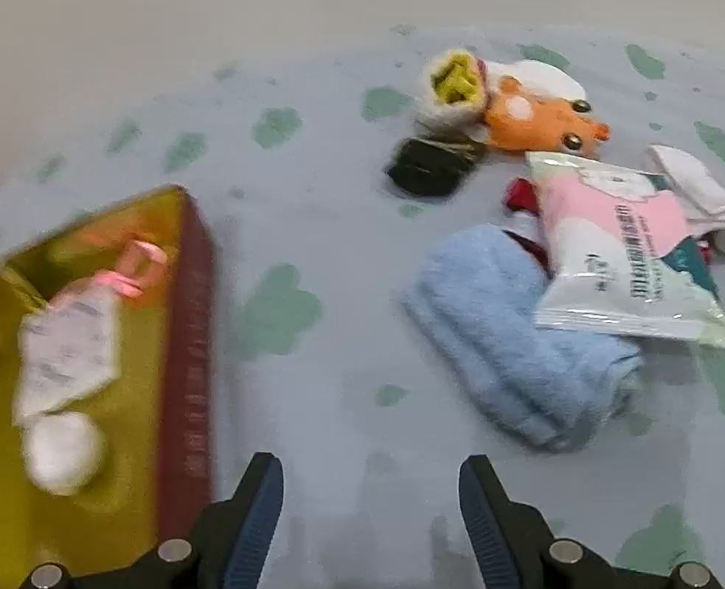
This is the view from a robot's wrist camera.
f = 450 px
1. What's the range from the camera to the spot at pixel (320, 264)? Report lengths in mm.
267 millimetres
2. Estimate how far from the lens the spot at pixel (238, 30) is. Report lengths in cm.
45.4 centimetres
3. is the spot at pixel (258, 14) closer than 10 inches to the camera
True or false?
false
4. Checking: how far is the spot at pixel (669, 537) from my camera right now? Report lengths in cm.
13.6 centimetres
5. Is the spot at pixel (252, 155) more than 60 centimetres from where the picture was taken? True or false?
false
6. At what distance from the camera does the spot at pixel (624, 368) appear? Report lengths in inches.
6.0 inches
